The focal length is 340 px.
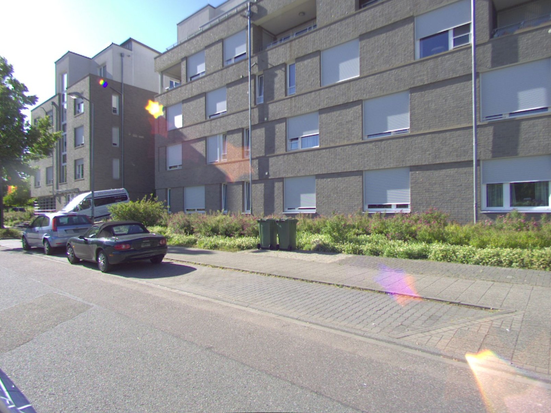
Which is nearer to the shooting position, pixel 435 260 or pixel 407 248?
pixel 435 260

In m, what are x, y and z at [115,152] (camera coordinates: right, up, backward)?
(-14.47, 4.74, -30.84)

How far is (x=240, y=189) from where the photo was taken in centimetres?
2012

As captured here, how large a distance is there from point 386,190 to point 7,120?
2026cm

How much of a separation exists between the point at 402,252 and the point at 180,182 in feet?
58.6

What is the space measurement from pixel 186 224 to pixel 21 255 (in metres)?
6.24

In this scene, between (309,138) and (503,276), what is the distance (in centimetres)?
1216

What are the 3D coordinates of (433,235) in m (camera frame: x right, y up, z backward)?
(4.84, -0.88, -10.62)

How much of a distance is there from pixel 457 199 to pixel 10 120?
2250cm

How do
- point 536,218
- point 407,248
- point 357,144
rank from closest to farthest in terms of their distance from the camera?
point 407,248 < point 536,218 < point 357,144

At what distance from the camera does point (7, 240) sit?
17757 mm

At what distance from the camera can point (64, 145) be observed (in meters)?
33.6

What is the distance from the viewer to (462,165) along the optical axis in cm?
1276

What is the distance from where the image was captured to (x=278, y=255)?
10232 millimetres

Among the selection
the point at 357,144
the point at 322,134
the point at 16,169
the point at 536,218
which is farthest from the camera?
the point at 16,169

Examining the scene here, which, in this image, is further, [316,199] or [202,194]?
[202,194]

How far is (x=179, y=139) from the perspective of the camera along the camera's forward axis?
24.0 m

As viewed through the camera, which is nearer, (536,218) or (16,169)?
(536,218)

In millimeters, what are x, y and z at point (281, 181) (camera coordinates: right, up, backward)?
(313, 1262, -18227)

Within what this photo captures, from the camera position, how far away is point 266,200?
61.9 feet

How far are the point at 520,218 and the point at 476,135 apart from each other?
3399 mm

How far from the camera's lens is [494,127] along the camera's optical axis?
39.6ft

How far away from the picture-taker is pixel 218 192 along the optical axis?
2146 centimetres
